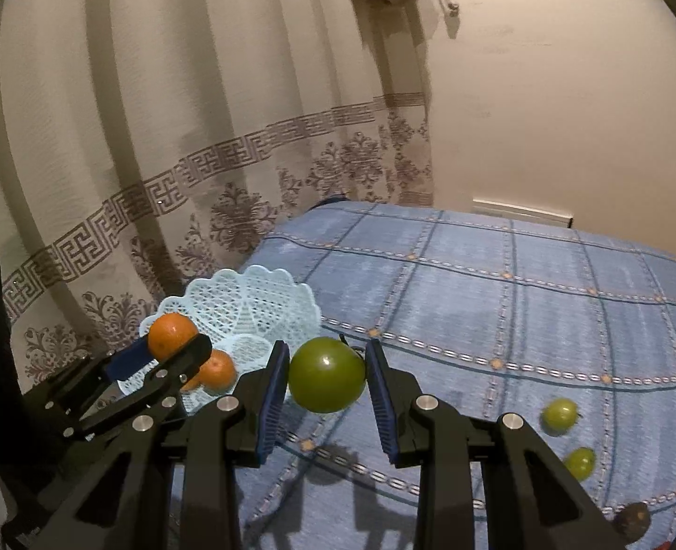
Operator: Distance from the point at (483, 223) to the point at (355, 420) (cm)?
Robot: 36.2cm.
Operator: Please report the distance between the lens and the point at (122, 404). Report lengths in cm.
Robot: 9.4cm.
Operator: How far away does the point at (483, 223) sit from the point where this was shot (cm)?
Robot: 42.1cm.
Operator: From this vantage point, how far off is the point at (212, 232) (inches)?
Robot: 18.0in.
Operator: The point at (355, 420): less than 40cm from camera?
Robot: Yes.
